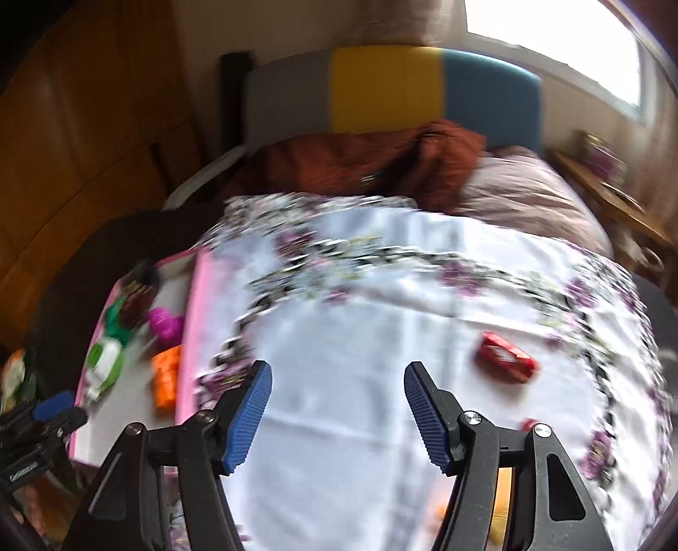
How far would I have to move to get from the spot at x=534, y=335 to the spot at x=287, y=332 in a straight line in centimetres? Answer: 27.8 cm
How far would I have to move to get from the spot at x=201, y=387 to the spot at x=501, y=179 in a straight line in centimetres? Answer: 68.7 cm
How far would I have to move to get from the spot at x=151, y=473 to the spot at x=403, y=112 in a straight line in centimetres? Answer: 94.9 cm
